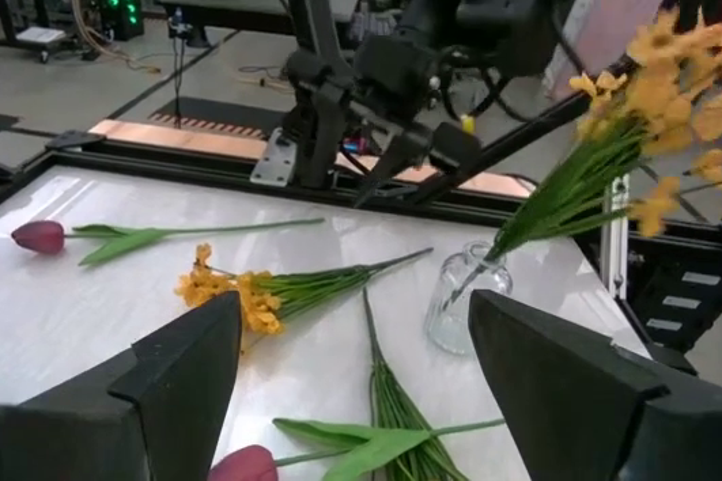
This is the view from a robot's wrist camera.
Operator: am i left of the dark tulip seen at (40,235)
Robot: No
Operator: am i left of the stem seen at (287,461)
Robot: No
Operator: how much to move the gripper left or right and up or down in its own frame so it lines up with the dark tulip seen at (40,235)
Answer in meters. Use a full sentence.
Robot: In the gripper's frame, pointing the fingers straight at the dark tulip seen at (40,235) calls for a shift of 0.292 m to the left and 0.093 m down.
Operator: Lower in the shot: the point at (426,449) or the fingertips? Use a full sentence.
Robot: In the shot, the point at (426,449) appears lower than the fingertips.
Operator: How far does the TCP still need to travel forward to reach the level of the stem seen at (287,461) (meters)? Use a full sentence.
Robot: Measured along the approach axis, the fingertips are short of the stem seen at (287,461) by 0.136 m.
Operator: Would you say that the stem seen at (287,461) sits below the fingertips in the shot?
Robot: Yes.
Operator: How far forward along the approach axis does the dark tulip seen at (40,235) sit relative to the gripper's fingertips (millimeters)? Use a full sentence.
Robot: Ignoring sideways offset, the dark tulip seen at (40,235) is ahead of the fingertips along the approach axis by 327 mm.
